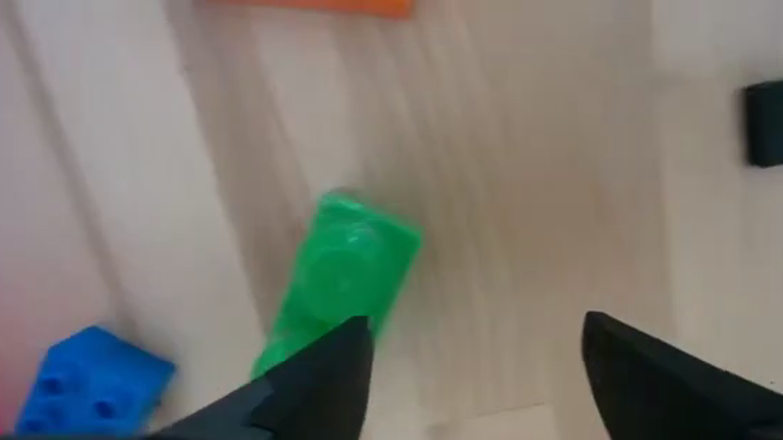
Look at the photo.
Input: If you spun the picture half a turn, which of the green block located at (x=357, y=251) or the blue block located at (x=100, y=382) would sit lower in the frame?
Output: the green block
Input: If a flashlight at the blue block located at (x=100, y=382) were aimed straight at the green block located at (x=357, y=251), which way across the photo would its beam point, left or right?
Output: right
Input: If this image is rotated 90 degrees clockwise, would the blue block located at (x=100, y=382) end up below or above the gripper?
Output: above
Input: If the photo is trimmed a little at a time from the top, which of the green block located at (x=357, y=251) or the blue block located at (x=100, y=382) gets cut off first?
Output: the green block
